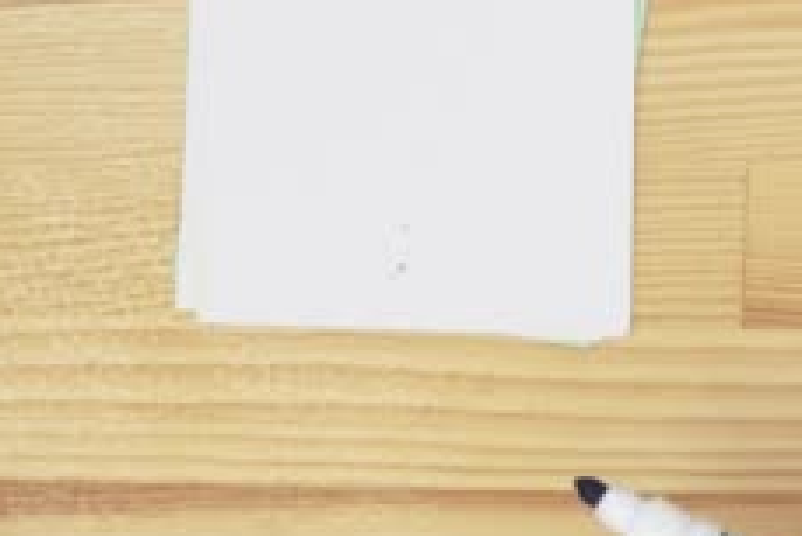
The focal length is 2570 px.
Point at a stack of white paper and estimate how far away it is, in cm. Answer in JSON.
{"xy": [408, 113], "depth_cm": 53.6}
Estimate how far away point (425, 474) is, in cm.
54.3
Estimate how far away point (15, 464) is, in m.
0.54
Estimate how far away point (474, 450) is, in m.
0.54
